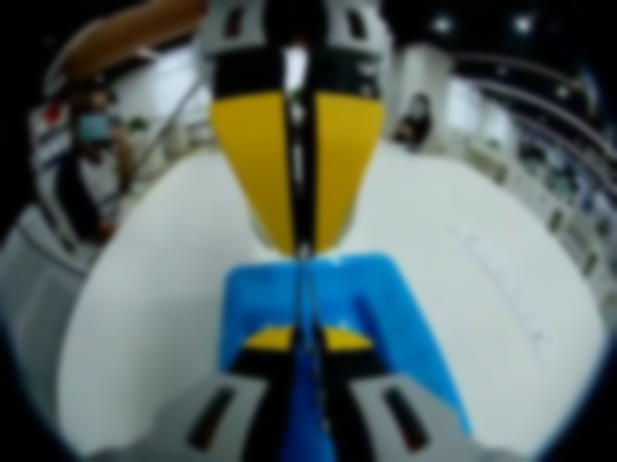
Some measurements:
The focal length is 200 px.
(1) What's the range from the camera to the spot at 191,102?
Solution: Somewhere near 116.1 in.
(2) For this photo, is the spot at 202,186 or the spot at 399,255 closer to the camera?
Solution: The spot at 399,255 sits closer.
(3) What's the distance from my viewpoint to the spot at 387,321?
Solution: Around 5.4 in.
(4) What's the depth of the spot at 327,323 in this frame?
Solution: Approximately 6.1 in.
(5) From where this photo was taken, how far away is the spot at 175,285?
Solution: Approximately 6.9 in.
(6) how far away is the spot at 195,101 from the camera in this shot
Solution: Roughly 116.6 in from the viewpoint.
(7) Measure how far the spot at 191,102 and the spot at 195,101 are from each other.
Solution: Roughly 3.5 in in a straight line.
